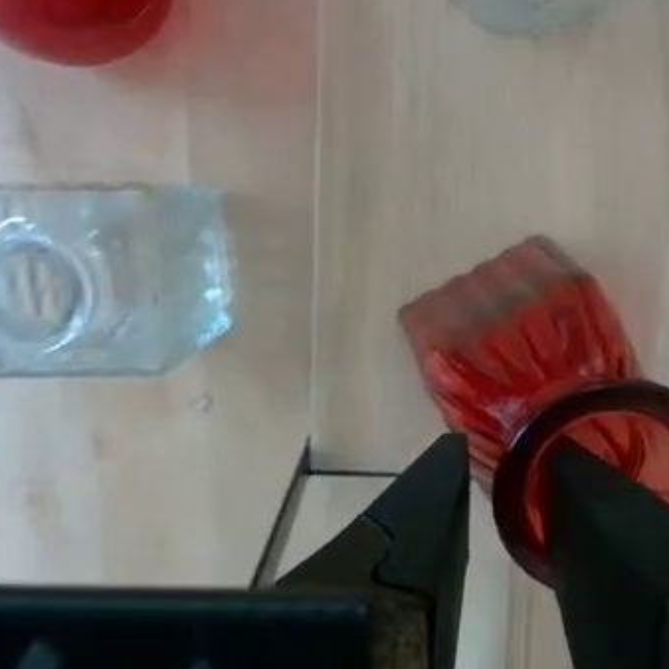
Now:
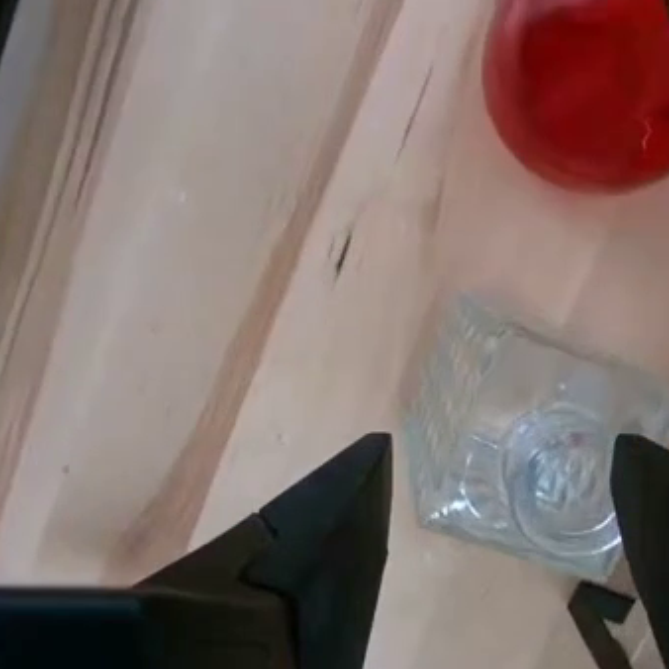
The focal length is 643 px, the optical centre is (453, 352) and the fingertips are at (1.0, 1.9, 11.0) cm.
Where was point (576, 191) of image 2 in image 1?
[113, 59]
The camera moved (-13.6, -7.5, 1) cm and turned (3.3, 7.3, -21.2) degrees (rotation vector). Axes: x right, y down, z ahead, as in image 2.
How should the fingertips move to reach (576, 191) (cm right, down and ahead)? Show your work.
In image 1: (113, 59)
Lens distortion: small
With the camera's turn undone = (113, 59) rotated by (-3.3, -7.3, 21.2) degrees = (146, -36)
Parallax in x = 146 - 576 = -430 px
Pixels from centre = 146 - 453 = -307 px
Depth = (focal length · move right - pixels from centre · move ahead) / parallax = (643 · (-13.6) - (-307) · 1) / (-430) = (-8744.8 - (-307)) / (-430) = -8437.8 / (-430) = 19.6 cm
Right of the camera = (x - centre x) · depth / focal length = (576 - 453) · 19.6 / 643 = 3.7 cm
Down from the camera = (y - centre y) · depth / focal length = (191 - 352) · 19.6 / 643 = -4.9 cm
Offset = (right, down, depth) - fingertips = (3.7, -4.9, 19.6) - (1.0, 1.9, 11.0) = (2.7, -6.8, 8.6) cm
Would the fingertips close on that exact spot? no
